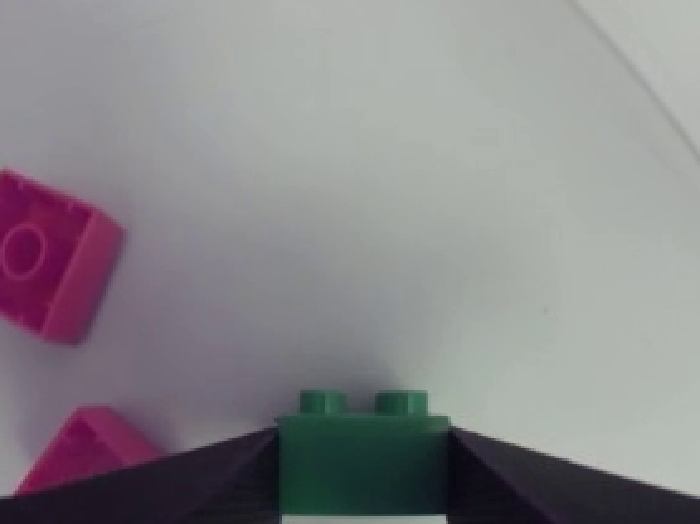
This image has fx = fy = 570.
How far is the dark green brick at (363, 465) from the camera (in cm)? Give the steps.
True size ≈ 1.8 cm
Edge pixels: (363, 411), (363, 515)
Size in the image = 515 − 411 = 104 px
Depth = focal length × true size ÷ size in the image = 570 × 1.8 ÷ 104 = 9.9 cm
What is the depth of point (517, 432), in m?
0.136
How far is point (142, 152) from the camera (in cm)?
14.1
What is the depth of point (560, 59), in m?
0.156
